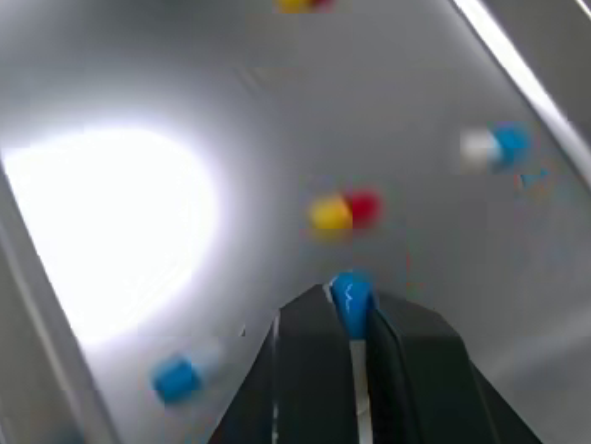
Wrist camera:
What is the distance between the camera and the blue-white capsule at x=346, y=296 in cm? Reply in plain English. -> That's 9.9 centimetres.
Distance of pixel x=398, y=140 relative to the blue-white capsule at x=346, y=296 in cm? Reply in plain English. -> Straight line: 11.3 centimetres.
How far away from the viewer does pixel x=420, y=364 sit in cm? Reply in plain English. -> Approximately 7.4 centimetres.
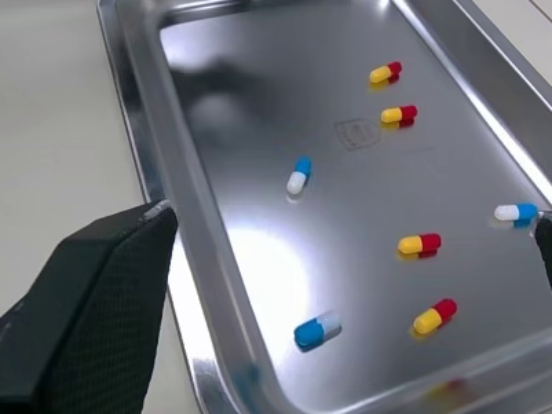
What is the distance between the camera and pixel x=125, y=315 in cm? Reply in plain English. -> That's 7.8 centimetres.
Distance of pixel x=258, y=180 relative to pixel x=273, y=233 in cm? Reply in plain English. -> Straight line: 3.0 centimetres.
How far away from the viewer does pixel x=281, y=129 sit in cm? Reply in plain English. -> Approximately 27.7 centimetres.
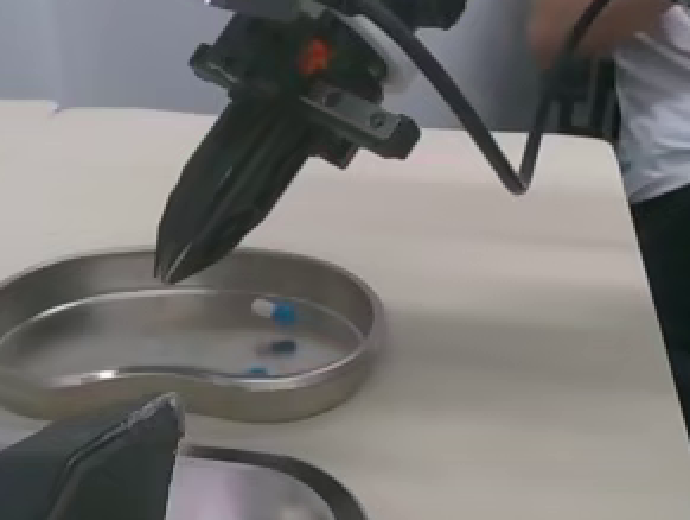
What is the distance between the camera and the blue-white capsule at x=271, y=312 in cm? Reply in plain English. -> That's 44.2 centimetres.
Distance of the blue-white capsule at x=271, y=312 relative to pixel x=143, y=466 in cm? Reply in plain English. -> Straight line: 35.2 centimetres.
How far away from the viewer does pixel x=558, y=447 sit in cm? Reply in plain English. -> Approximately 35.8 centimetres.
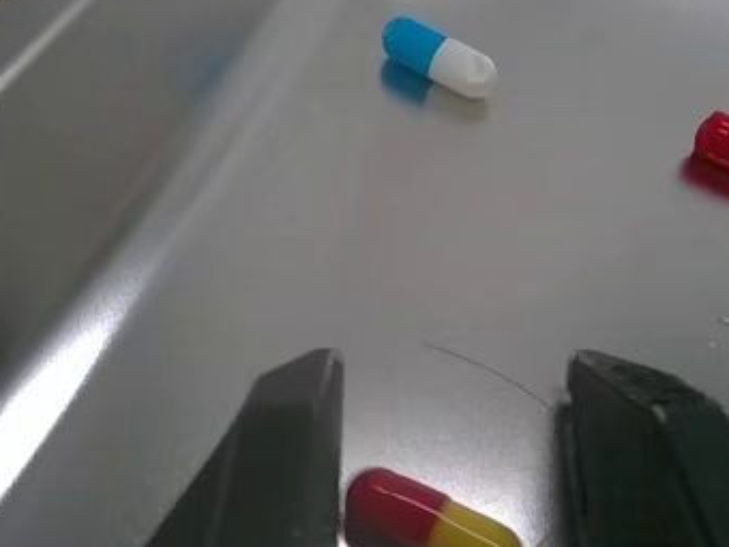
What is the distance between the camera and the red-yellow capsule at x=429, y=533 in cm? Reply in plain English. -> That's 8.7 centimetres.
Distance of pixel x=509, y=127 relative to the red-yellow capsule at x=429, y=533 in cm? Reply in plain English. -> Straight line: 6.9 centimetres.
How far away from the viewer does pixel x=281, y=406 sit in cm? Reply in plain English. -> Approximately 8.4 centimetres.
